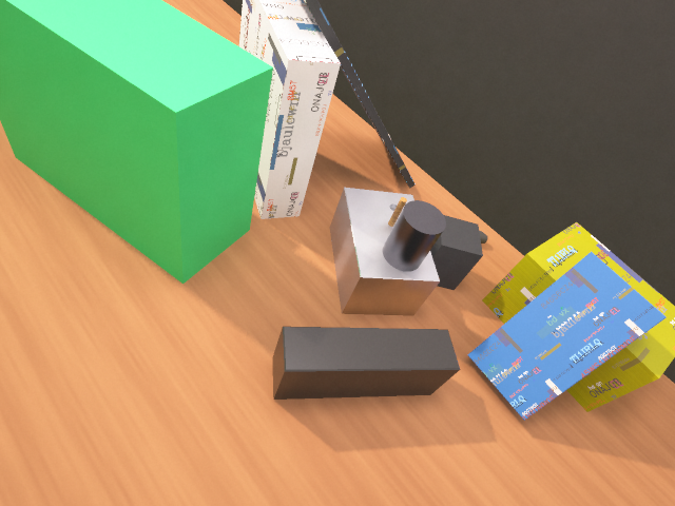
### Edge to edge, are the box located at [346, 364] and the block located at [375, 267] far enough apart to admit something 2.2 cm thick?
yes

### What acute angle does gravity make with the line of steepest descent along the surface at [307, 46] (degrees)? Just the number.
90

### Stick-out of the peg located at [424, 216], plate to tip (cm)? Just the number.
4.1

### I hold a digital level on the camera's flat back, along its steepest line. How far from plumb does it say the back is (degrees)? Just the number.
49

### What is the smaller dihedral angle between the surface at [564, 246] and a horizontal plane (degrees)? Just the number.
0

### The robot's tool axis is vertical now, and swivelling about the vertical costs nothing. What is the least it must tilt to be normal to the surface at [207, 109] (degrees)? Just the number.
90

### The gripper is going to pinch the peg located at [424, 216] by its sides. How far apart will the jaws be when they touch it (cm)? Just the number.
3.0

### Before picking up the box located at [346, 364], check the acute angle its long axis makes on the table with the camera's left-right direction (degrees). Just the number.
7

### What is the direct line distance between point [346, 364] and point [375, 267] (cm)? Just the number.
7.6

